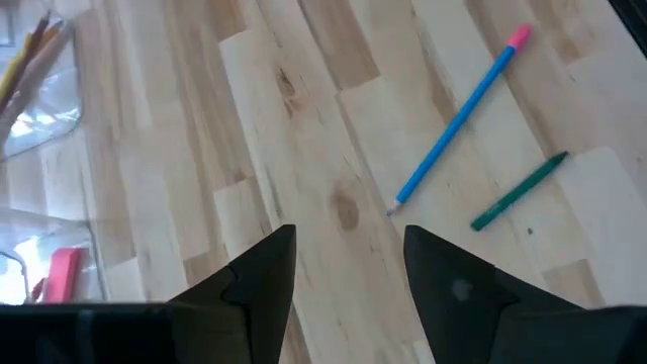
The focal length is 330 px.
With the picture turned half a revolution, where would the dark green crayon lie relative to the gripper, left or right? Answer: left
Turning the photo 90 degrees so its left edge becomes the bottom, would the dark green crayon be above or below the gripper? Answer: above
